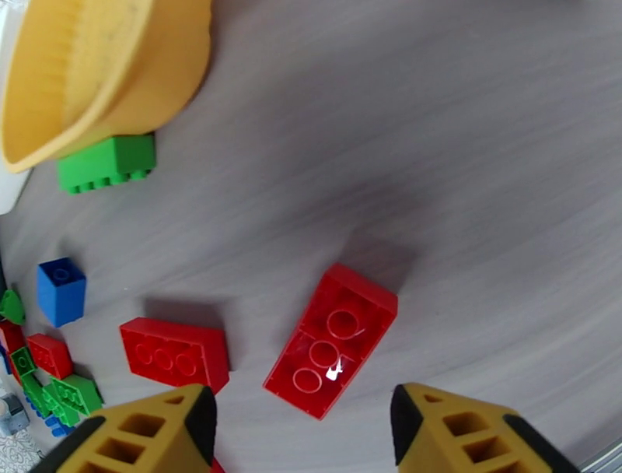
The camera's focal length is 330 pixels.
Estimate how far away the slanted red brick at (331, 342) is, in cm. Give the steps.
Physical span ≈ 3.0 cm
Edge pixels: (298, 323), (364, 362)
Apparent span = √((364 - 298)² + (362 - 323)²) = 77 px
Distance = focal length · physical span / apparent span = 330 · 3.0 / 77 = 12.9 cm
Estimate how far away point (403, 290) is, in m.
0.134
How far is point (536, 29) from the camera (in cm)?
9.6
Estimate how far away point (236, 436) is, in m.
0.175
